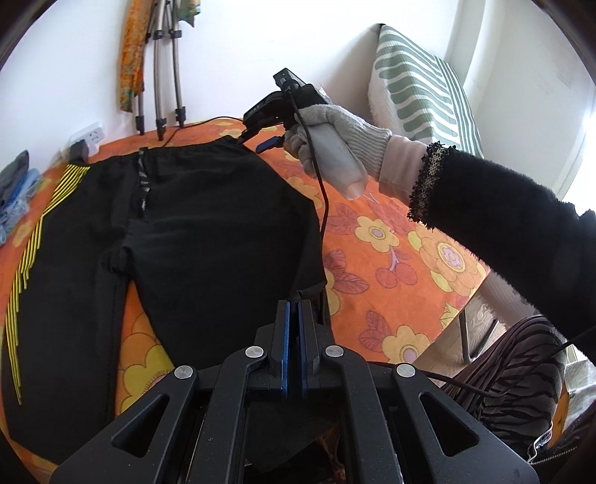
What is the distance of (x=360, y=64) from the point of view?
553 millimetres

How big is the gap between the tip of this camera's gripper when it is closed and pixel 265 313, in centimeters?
7.7

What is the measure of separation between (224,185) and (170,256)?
13.9 centimetres

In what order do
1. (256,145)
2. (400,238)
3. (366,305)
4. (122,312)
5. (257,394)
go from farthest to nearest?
(256,145) → (400,238) → (366,305) → (122,312) → (257,394)

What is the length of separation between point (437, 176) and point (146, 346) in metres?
0.316

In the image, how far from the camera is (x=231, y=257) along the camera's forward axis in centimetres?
23.1

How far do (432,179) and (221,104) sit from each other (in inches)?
21.22

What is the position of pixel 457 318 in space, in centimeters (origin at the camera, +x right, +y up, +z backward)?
(58.8, -25.7, -64.0)

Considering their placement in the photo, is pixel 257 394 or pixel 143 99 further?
pixel 143 99

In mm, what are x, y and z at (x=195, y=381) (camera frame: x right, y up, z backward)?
(-33, -45, -62)

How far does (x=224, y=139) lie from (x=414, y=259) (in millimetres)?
396

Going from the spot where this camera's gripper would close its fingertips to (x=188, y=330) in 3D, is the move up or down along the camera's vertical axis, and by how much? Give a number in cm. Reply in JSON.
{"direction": "down", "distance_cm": 3.5}

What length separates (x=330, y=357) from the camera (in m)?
0.073

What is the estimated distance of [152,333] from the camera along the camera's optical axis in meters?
0.163

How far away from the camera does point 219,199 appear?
28.4cm

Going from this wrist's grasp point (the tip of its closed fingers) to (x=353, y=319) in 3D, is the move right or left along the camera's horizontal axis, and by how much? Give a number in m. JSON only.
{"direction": "right", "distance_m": 0.058}

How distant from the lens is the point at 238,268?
22.5 centimetres

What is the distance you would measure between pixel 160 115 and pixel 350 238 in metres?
0.450

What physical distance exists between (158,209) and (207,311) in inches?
6.03

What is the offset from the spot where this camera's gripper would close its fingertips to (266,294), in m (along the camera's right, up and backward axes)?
(-0.026, -0.009, -0.082)

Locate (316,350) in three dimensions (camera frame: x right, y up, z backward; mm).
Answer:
(8, -37, -77)

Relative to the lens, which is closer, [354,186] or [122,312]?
[122,312]

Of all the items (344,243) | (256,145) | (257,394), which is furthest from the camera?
(256,145)

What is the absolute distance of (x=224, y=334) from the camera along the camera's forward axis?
177 mm

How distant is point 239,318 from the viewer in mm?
191

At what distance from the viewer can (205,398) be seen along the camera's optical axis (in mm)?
62

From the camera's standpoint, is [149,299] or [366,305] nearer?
[149,299]
